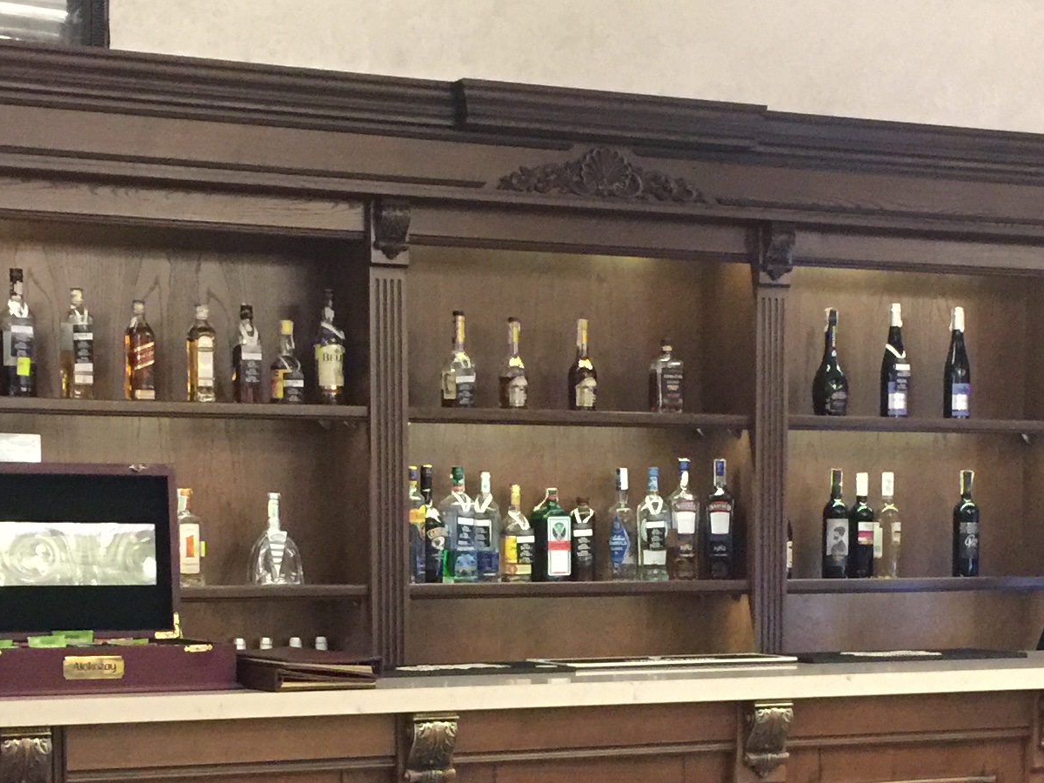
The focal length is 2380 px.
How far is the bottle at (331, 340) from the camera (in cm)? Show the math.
Edge pixels: (333, 290), (332, 403)
True size ≈ 28.0 cm
Apparent size = √((333 − 332)² + (403 − 290)²) = 113 px
Distance from the camera = focal length × true size ÷ apparent size = 2380 × 28.0 ÷ 113 = 589.7 cm
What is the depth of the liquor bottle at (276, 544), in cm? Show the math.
Edge pixels: (274, 491), (277, 586)
True size ≈ 23.6 cm
Apparent size = √((277 − 274)² + (586 − 491)²) = 95 px
Distance from the camera = focal length × true size ÷ apparent size = 2380 × 23.6 ÷ 95 = 591.2 cm
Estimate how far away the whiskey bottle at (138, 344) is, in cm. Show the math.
Edge pixels: (140, 300), (140, 400)
True size ≈ 23.8 cm
Apparent size = 400 − 300 = 100 px
Distance from the camera = focal length × true size ÷ apparent size = 2380 × 23.8 ÷ 100 = 566.4 cm
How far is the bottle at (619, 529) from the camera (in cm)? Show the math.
Edge pixels: (619, 466), (622, 580)
True size ≈ 30.0 cm
Apparent size = √((622 − 619)² + (580 − 466)²) = 114 px
Distance from the camera = focal length × true size ÷ apparent size = 2380 × 30.0 ÷ 114 = 626.3 cm
